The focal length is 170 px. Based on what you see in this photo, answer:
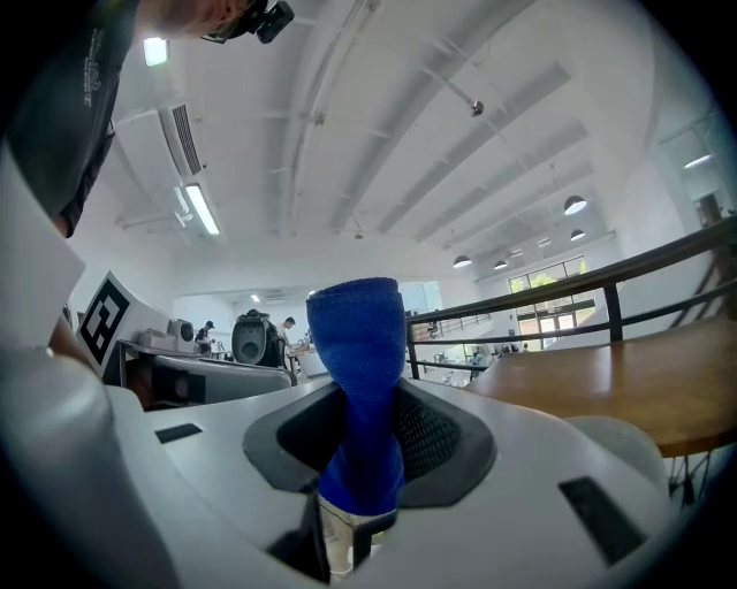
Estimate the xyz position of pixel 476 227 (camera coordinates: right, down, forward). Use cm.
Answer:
(348.7, -214.6, 496.5)

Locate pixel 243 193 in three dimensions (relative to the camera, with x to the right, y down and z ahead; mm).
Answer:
(-2156, -1711, 2385)

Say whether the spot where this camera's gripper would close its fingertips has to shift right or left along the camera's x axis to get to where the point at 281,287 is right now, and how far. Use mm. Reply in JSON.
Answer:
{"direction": "left", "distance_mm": 2052}

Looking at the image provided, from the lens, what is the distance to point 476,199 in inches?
146.94

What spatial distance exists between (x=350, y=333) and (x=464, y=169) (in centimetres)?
436.0

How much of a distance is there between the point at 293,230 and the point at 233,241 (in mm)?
1478

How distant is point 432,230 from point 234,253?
542.0cm

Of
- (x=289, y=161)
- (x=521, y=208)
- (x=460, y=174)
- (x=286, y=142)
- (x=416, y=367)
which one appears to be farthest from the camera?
(x=521, y=208)

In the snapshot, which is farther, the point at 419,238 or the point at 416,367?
the point at 419,238

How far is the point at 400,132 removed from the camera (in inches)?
78.75

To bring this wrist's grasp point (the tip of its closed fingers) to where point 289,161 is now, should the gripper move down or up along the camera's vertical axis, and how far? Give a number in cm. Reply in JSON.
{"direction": "up", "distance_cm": 197.3}

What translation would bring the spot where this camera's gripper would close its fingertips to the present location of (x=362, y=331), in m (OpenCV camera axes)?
(0.003, -0.033, -0.017)

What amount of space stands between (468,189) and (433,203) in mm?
927

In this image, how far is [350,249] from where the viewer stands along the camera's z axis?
4773mm

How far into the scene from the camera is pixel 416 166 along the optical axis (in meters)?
2.911

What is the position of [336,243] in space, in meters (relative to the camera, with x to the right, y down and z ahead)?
(-0.872, -1.355, 4.605)

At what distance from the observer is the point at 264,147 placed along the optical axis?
1761mm

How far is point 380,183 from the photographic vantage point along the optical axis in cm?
324.6

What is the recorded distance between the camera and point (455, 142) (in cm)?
236.4

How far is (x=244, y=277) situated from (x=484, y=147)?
5.646m

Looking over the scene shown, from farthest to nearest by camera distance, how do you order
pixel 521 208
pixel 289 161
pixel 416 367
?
pixel 521 208, pixel 289 161, pixel 416 367

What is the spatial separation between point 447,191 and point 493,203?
149.9 centimetres

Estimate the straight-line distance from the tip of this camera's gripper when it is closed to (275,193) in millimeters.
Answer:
3557

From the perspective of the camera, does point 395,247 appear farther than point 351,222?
Yes

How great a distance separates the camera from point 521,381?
0.423 meters

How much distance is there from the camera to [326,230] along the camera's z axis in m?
4.405

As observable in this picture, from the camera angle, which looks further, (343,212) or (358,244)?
(358,244)
